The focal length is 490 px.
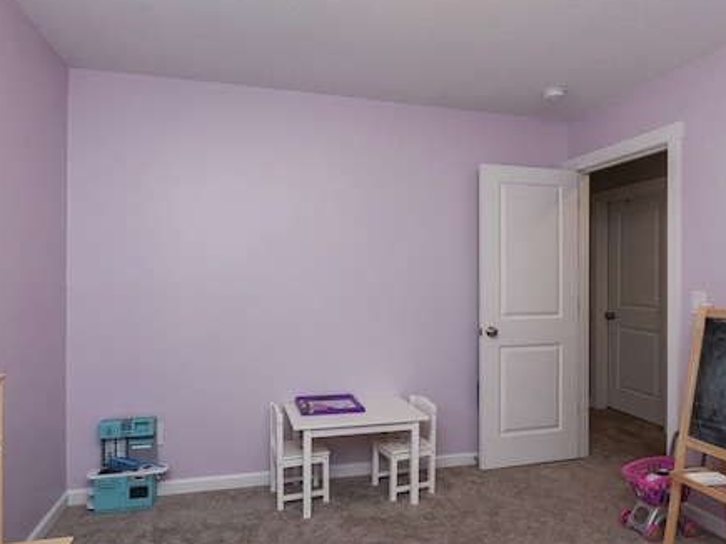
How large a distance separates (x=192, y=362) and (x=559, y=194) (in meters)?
2.68

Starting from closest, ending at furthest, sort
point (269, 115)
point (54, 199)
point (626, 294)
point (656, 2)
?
point (656, 2) → point (54, 199) → point (269, 115) → point (626, 294)

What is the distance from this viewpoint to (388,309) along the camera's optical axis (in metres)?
3.23

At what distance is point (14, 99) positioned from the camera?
2.13 metres

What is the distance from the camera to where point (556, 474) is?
3148 mm

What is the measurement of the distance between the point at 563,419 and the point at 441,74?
2.44 metres

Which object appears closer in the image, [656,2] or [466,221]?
[656,2]

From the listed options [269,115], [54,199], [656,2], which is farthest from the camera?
[269,115]

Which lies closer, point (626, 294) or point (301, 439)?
point (301, 439)

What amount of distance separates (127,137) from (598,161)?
295 cm

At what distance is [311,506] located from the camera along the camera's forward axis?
267cm

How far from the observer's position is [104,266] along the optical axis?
9.21 feet

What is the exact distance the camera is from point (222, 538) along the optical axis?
7.77 ft

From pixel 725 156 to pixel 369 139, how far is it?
6.39ft

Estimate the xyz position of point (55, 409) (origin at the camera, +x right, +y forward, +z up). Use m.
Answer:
(-1.63, 2.61, -0.73)

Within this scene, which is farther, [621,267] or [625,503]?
[621,267]

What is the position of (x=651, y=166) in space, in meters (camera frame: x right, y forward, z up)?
(2.54, 4.29, 0.93)

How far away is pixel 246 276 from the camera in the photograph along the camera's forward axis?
3004mm

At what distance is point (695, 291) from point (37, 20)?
3514 millimetres

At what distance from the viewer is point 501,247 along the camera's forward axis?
3303 mm

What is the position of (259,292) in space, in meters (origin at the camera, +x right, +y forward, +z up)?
(-0.64, 3.02, -0.13)

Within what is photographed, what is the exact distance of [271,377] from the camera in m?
3.04

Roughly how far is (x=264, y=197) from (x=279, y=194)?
0.31 feet
